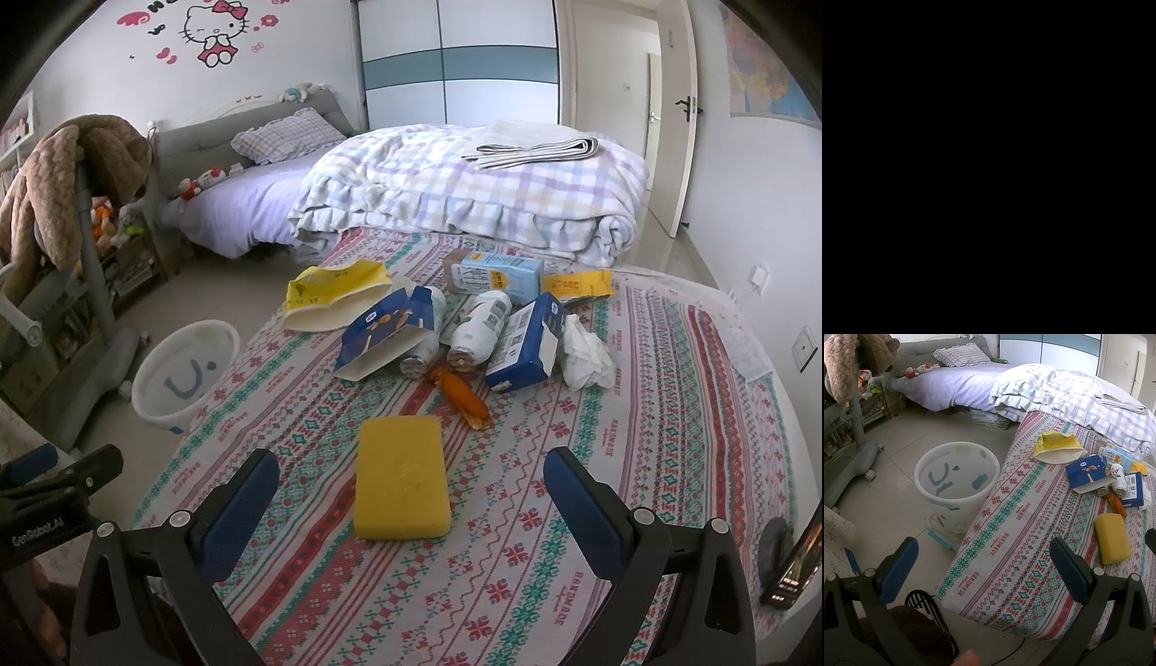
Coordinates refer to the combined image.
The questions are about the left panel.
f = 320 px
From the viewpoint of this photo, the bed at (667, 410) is 0.234 m away.
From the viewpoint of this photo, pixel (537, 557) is 0.169 m away.
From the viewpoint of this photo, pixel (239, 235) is 0.926 m away.
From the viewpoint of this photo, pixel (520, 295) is 0.335 m away.
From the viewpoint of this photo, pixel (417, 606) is 0.152 m away.
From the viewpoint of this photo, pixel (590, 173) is 0.338 m away.
